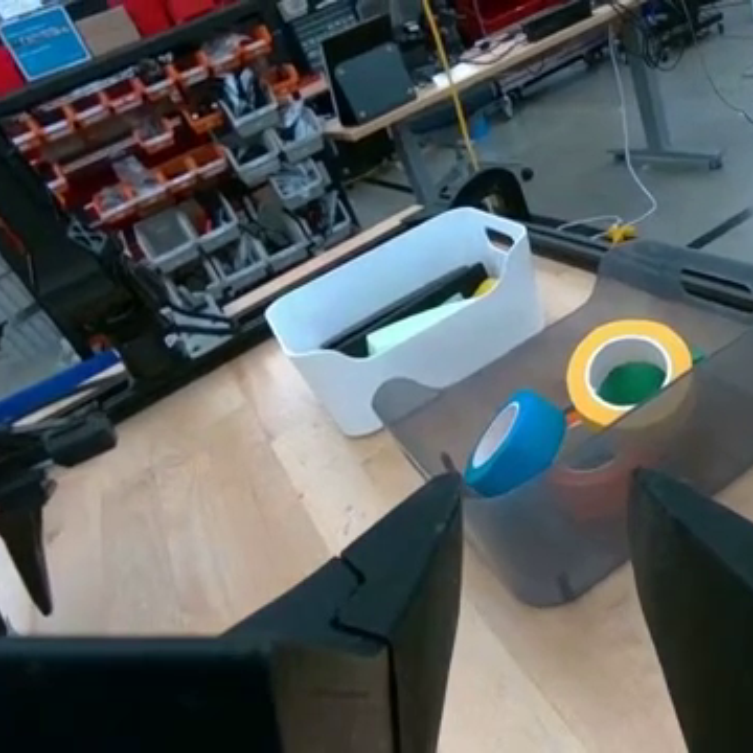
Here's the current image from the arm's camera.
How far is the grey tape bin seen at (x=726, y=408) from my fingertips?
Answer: about 23 centimeters
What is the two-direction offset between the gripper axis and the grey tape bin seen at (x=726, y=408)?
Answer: 11 centimeters right, 7 centimeters down
